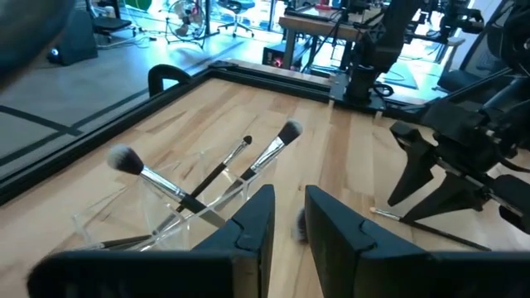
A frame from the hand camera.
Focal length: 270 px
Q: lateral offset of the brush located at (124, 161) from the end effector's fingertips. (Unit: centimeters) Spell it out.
left thirteen centimetres
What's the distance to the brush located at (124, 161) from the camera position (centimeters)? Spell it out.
twenty-two centimetres
